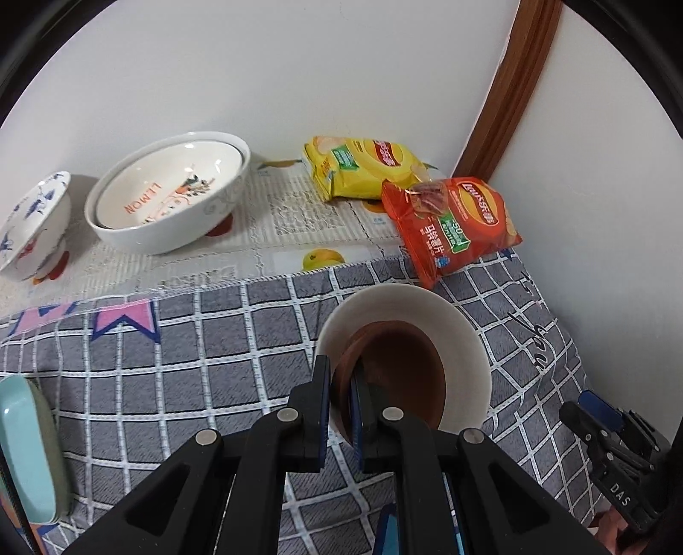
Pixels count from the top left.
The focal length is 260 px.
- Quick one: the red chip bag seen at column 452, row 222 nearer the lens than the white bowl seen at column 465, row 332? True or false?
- false
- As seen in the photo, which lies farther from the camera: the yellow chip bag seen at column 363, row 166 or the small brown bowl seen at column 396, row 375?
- the yellow chip bag
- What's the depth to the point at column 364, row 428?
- 0.070 m
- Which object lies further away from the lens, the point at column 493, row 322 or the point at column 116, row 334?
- the point at column 493, row 322
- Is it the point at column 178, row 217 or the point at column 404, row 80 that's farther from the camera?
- the point at column 404, row 80
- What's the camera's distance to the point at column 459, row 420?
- 0.151 m
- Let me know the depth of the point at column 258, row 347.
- 0.195 m
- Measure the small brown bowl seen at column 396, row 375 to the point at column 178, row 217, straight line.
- 0.195 m
